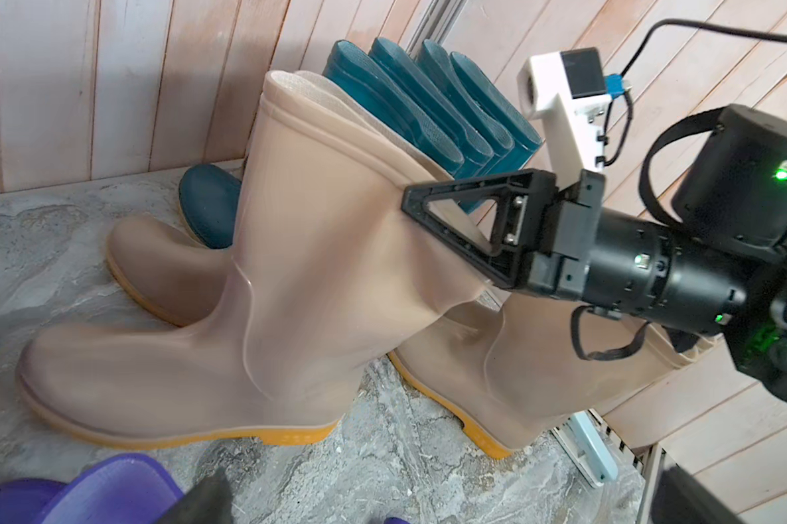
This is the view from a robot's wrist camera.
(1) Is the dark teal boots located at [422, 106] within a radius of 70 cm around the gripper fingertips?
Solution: Yes.
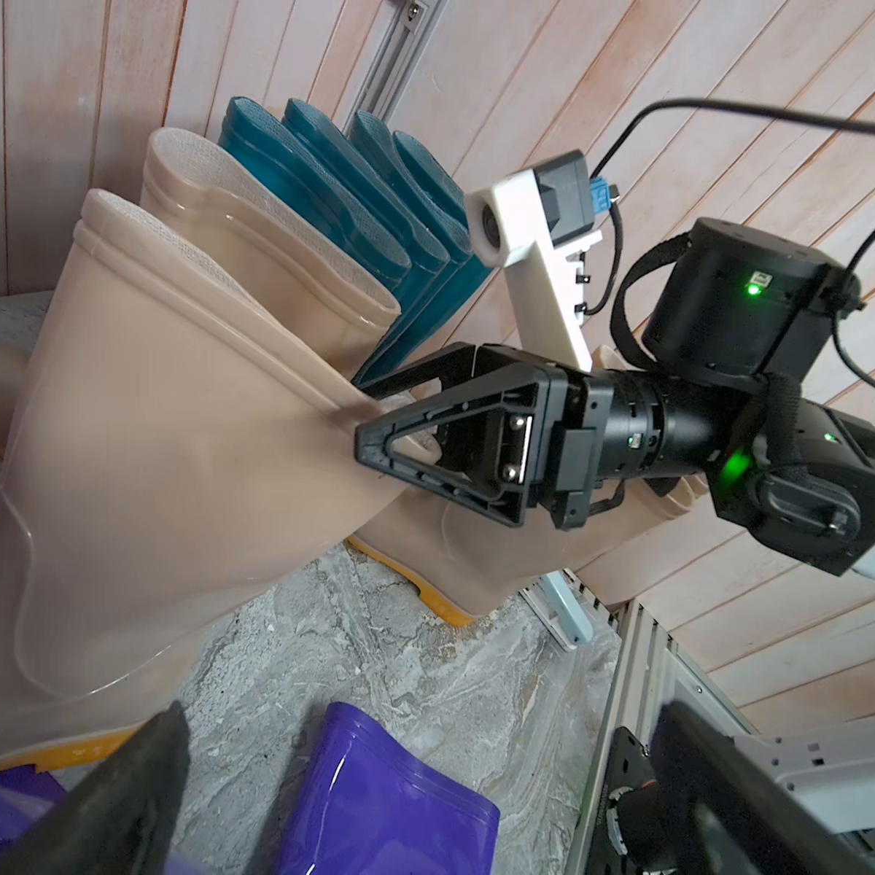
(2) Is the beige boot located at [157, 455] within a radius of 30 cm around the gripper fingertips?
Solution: Yes.
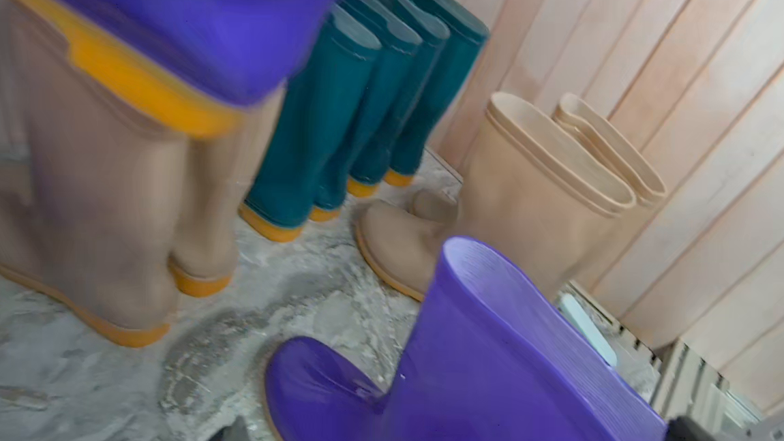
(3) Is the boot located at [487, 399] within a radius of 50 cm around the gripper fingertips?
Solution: Yes.
